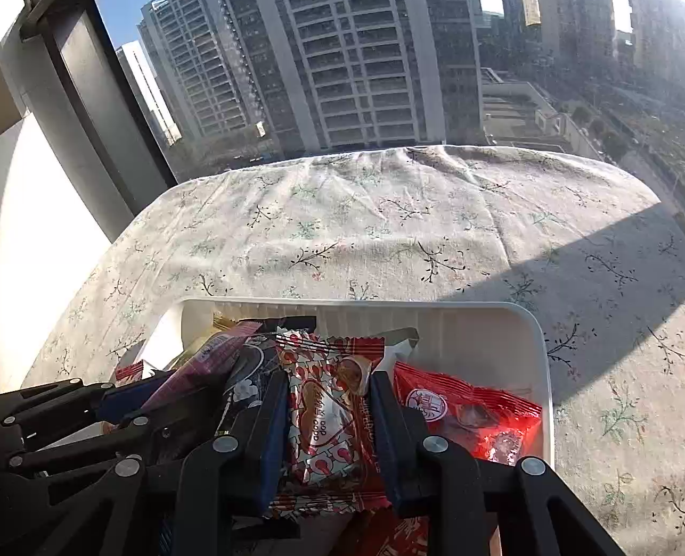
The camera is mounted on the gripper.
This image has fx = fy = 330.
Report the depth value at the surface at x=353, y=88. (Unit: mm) 423
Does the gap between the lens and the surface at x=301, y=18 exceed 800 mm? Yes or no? no
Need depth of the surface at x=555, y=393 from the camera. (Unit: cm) 16.1
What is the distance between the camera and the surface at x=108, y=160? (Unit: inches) 18.2
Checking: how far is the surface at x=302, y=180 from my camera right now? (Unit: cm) 41.7
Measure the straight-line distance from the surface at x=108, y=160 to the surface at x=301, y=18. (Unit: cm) 40.9
